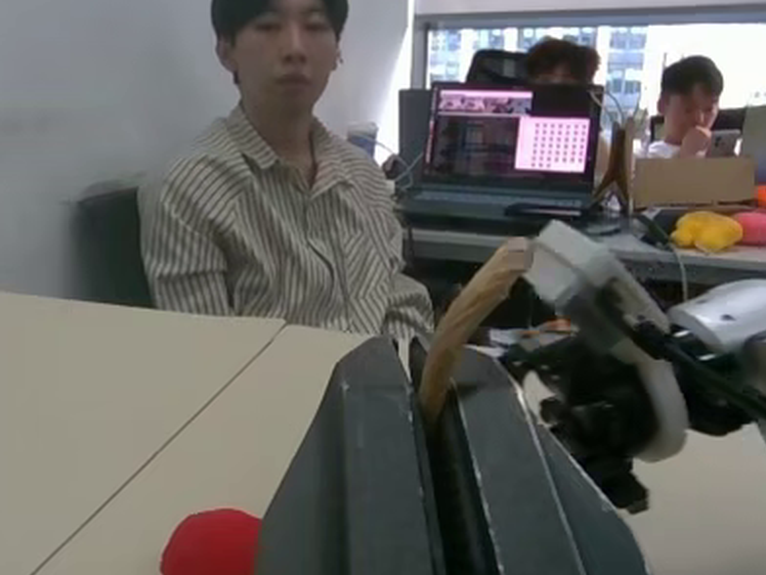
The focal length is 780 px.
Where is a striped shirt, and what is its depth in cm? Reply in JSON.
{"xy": [272, 231], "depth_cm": 105.2}
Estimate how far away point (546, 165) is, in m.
1.364
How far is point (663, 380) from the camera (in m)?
0.333
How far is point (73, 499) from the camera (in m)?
0.506
